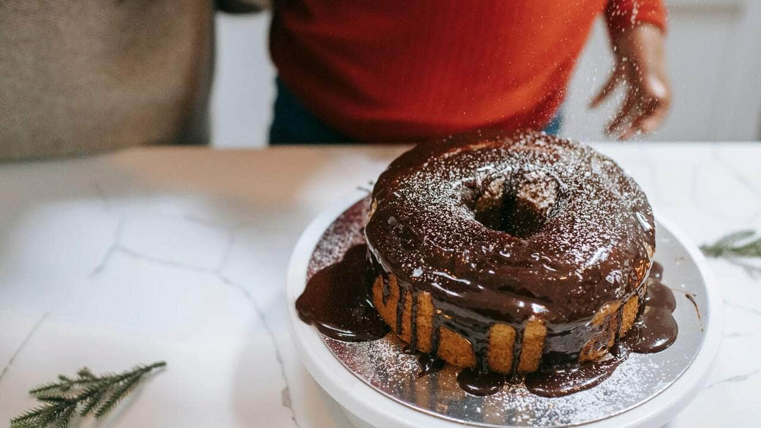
Could you tell me the width of the chocolate bundt cake, in metres?
0.225 m
Range to the chocolate bundt cake, in metres?
0.709 m
